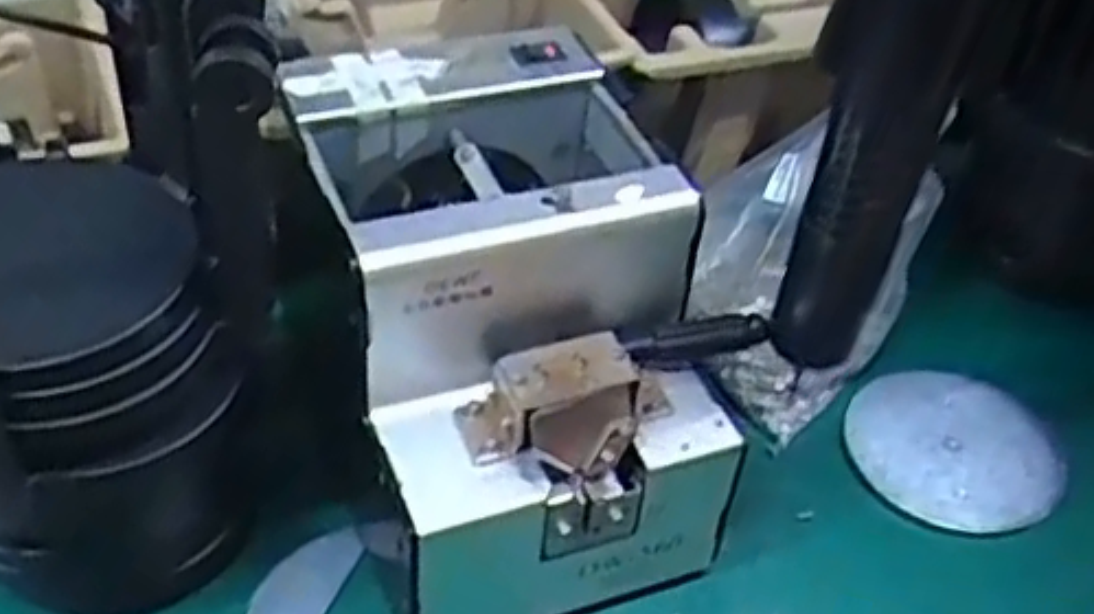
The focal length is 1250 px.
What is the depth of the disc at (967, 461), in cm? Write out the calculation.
Opposite edges: (841, 427), (1066, 484)
Real span ~ 10.4 cm
Span in pixels = sqrt((1066 - 841)**2 + (484 - 427)**2) = 232 px
Distance = focal length * real span / span in pixels = 1250 * 10.4 / 232 = 56.0 cm
